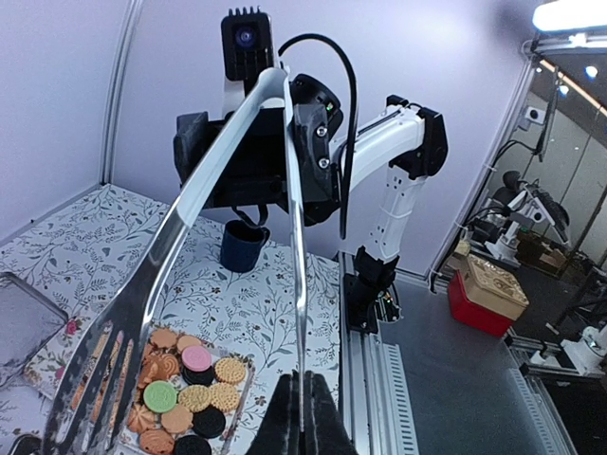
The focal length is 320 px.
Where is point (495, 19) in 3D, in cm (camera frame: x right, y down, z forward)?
(48.6, -50.9, 59.5)

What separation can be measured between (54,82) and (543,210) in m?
1.230

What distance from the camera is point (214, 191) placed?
0.717 feet

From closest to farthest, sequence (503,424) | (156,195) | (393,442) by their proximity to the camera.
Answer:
(393,442) → (503,424) → (156,195)

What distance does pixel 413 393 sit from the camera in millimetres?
509

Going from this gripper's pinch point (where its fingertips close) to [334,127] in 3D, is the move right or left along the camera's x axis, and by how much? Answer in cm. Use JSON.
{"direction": "right", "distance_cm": 3.4}

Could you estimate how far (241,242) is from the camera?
640mm

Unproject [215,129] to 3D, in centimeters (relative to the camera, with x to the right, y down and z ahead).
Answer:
(-6.3, -7.0, 22.8)

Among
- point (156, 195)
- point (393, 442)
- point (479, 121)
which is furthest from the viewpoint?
point (156, 195)

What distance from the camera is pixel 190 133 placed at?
160 millimetres

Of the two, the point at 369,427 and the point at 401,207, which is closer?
the point at 369,427

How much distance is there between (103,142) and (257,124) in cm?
81.6

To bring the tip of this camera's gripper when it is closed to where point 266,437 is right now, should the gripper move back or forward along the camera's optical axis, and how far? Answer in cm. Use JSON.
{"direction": "back", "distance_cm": 3.4}

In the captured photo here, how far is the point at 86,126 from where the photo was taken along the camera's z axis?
695mm

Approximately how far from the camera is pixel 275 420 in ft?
0.219

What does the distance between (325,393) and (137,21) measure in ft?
3.135

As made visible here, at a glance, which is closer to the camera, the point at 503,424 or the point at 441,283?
the point at 503,424

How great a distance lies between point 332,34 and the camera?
66.9 centimetres

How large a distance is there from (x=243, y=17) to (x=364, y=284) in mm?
582

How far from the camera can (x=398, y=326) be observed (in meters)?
0.681

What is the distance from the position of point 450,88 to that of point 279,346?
0.697 m

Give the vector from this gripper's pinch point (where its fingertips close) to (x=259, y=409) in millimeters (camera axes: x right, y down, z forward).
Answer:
(-59, 215, 312)

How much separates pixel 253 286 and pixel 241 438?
337mm

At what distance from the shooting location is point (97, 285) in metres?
0.497

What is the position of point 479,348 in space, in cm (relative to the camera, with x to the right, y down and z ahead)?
(44.7, 31.4, 68.4)

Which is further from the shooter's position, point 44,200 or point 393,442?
point 44,200

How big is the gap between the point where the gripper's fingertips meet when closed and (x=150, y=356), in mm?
383
